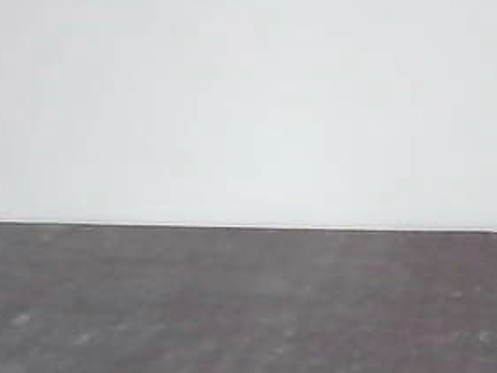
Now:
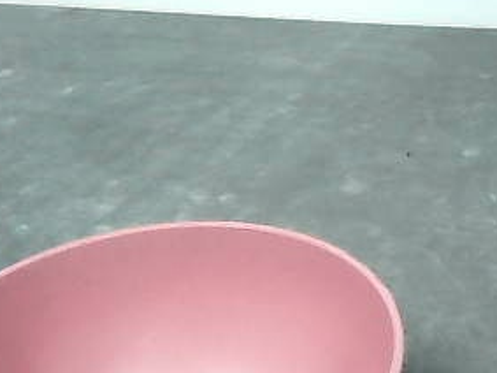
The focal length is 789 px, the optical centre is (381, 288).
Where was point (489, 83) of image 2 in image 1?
[460, 304]
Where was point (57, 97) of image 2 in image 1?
[75, 349]
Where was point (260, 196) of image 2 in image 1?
out of view
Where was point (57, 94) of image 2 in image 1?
[74, 344]
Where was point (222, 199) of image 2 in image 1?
out of view
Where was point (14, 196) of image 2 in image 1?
out of view
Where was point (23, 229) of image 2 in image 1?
out of view
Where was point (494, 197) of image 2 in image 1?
out of view
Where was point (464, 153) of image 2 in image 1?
out of view
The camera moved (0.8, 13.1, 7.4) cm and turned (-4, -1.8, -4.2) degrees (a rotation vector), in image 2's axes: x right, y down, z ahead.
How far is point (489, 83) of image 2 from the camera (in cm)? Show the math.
In image 1: (460, 304)
Lens distortion: small
With the camera's turn undone = (460, 304) rotated by (4, 1.8, 4.2) degrees = (486, 256)
Disparity in y = 256 − 83 = 173 px
Pixels from centre = 256 − 288 = -32 px
Depth = (focal length × move down − pixels from centre × move ahead) ÷ disparity = (789 × 13.1 − (-32) × 7.4) ÷ 173 = (10335.9 − (-236.8)) ÷ 173 = 10572.7 ÷ 173 = 61.1 cm
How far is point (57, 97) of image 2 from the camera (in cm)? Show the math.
In image 1: (75, 349)
Lens distortion: small
With the camera's turn undone = (75, 349) rotated by (4, 1.8, 4.2) degrees = (102, 272)
Disparity in y = 272 − 97 = 175 px
Pixels from centre = 272 − 288 = -16 px
Depth = (focal length × move down − pixels from centre × move ahead) ÷ disparity = (789 × 13.1 − (-16) × 7.4) ÷ 175 = (10335.9 − (-118.4)) ÷ 175 = 10454.3 ÷ 175 = 59.7 cm
